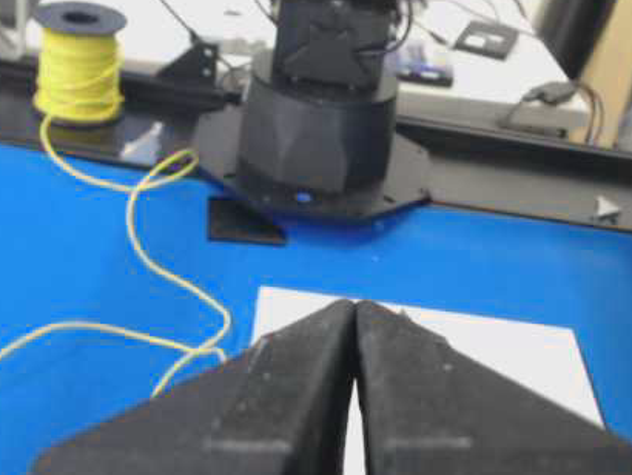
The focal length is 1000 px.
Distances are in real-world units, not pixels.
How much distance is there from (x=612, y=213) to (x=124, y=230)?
0.411 metres

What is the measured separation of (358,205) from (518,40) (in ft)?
2.049

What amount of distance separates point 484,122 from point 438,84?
0.067m

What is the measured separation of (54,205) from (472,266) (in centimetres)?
30.3

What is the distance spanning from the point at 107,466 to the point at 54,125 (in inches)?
30.91

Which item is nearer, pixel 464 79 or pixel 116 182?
pixel 116 182

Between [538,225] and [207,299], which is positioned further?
[538,225]

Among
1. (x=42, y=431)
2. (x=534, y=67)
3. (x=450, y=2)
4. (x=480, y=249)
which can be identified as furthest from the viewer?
(x=450, y=2)

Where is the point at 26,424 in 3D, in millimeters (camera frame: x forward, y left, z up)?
(526, 151, -98)

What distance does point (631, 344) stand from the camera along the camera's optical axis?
0.672 metres

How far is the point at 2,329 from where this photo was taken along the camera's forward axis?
590mm

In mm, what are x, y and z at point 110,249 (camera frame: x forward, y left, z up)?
(684, 139, -8)

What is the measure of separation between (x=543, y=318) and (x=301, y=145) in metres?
0.211

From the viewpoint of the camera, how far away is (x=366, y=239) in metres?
0.743

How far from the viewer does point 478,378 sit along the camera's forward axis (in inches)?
4.17

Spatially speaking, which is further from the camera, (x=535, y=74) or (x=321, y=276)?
(x=535, y=74)

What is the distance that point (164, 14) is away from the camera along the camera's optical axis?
112.7cm

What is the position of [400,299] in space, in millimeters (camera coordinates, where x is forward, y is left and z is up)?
(678, -57, -42)

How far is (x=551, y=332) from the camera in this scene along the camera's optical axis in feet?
2.195

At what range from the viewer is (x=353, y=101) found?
2.354 feet

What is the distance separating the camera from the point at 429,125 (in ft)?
3.000

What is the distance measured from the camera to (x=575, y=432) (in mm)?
90

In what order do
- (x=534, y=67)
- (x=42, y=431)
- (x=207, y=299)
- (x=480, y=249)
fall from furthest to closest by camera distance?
1. (x=534, y=67)
2. (x=480, y=249)
3. (x=207, y=299)
4. (x=42, y=431)
